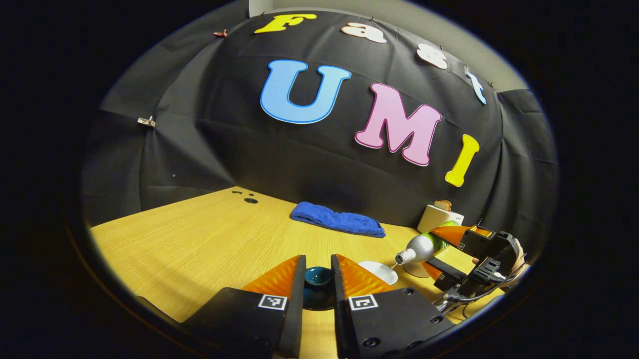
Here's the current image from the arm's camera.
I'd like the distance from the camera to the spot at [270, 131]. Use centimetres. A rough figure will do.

58

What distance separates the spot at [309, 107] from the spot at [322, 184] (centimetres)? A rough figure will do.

35

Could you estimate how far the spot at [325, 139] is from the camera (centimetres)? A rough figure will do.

59

